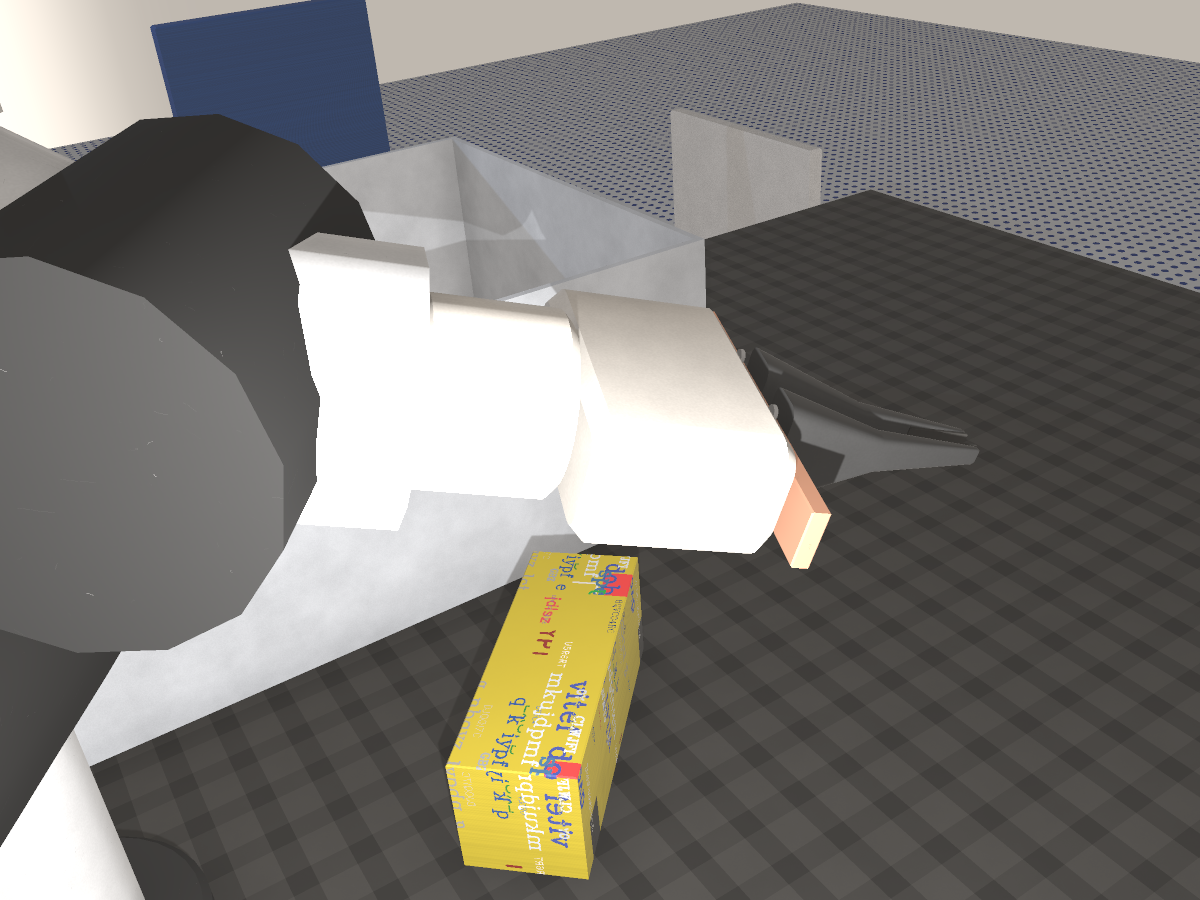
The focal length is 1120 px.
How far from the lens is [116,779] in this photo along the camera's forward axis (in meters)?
0.69

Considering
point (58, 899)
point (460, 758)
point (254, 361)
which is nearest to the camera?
point (254, 361)

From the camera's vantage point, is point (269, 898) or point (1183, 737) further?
point (1183, 737)

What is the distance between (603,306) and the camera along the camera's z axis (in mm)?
361

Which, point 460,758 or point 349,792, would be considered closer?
point 460,758

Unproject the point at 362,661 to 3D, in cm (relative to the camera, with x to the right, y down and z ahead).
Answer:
(-16.3, 14.5, 77.1)

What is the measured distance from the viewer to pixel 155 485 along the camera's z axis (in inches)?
10.24

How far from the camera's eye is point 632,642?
0.72m

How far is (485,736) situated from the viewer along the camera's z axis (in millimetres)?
594

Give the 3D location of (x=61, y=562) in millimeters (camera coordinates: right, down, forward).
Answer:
(-131, 27, 273)

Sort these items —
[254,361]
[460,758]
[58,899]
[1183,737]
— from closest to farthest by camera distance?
1. [254,361]
2. [58,899]
3. [460,758]
4. [1183,737]

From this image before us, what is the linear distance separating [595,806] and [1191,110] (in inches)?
166.11

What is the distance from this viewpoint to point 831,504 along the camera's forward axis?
0.90 meters

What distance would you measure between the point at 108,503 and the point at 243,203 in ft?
0.28

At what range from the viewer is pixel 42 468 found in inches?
10.20

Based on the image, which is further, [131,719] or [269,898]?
[131,719]

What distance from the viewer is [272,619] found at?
735 millimetres

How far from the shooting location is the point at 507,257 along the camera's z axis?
1.08 m

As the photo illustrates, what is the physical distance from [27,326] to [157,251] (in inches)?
1.26

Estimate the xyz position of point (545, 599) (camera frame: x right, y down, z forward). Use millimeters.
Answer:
(-34, 92, 692)

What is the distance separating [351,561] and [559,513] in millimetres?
163

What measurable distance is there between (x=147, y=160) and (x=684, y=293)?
1.832 ft

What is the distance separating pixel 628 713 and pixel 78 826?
32.9cm
